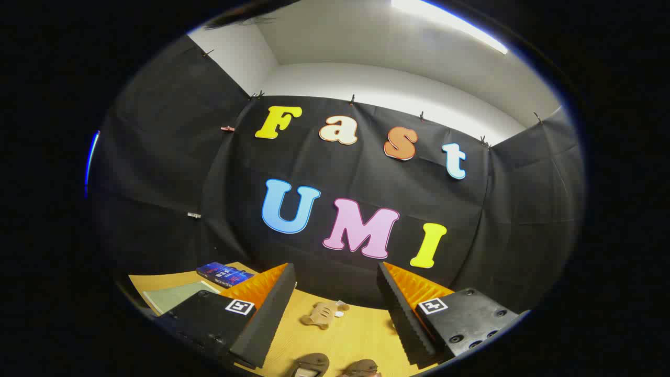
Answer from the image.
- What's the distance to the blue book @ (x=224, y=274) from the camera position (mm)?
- 586mm.
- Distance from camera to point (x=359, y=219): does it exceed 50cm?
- Yep.
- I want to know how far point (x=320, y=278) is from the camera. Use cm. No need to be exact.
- 85cm.
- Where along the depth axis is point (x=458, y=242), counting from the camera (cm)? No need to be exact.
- 81cm.
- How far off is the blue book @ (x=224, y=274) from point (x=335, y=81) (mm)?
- 1733mm.
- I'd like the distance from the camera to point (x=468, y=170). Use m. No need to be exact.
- 0.88m.
